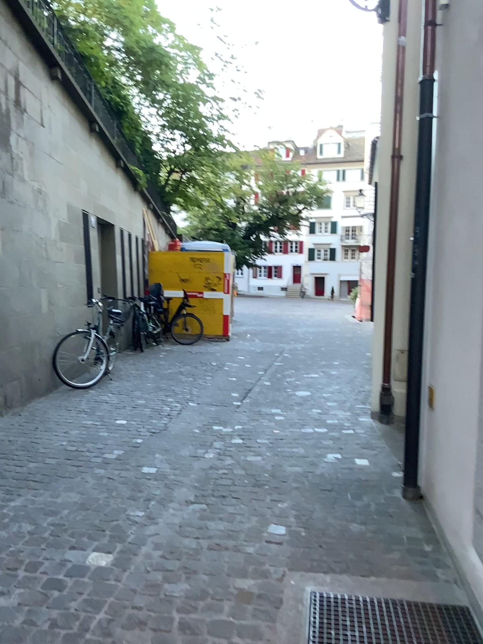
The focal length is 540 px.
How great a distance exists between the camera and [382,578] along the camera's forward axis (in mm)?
2395

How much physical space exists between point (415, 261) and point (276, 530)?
1738mm

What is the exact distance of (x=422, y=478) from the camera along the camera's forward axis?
3.23 meters

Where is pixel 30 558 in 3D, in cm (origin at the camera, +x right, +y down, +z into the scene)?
(-98, 113, 249)

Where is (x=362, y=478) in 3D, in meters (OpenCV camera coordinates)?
(0.82, 1.10, 3.63)

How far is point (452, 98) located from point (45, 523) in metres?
3.06

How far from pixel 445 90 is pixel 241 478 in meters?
2.66

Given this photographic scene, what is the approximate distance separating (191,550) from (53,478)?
132 cm

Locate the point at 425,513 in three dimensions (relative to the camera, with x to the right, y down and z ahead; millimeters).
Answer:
(1051, 1129, 3053)

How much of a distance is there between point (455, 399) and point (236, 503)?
1428mm

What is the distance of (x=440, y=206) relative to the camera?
2980mm

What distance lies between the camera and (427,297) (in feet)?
10.2

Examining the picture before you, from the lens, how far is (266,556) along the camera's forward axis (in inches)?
102

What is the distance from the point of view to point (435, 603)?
2227 millimetres

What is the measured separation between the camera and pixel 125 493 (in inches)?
130

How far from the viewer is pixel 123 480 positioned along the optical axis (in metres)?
3.50

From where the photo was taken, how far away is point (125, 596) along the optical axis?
223 centimetres
